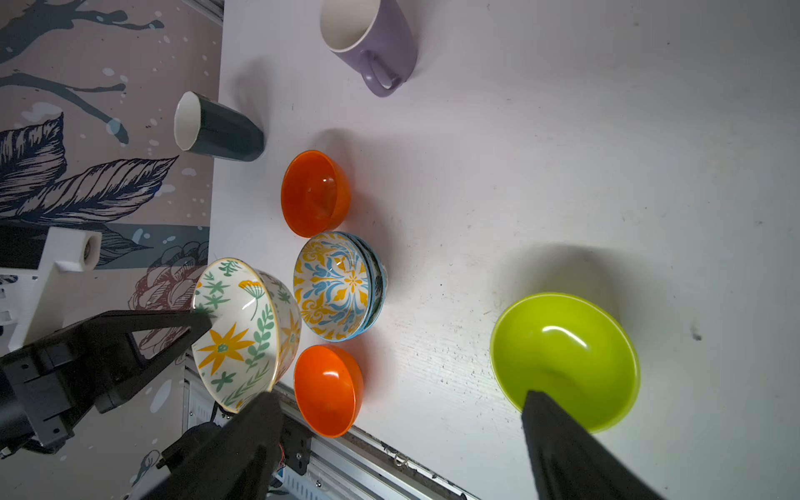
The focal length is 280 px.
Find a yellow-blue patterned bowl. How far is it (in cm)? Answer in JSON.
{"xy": [334, 290], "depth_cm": 37.2}
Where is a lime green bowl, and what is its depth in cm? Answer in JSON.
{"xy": [562, 349], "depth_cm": 27.4}
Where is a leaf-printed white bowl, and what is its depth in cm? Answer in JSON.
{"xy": [243, 353], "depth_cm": 27.0}
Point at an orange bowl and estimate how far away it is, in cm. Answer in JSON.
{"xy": [329, 381], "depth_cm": 40.5}
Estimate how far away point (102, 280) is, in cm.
51.7
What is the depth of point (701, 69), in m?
0.235
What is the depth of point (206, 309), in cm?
26.1
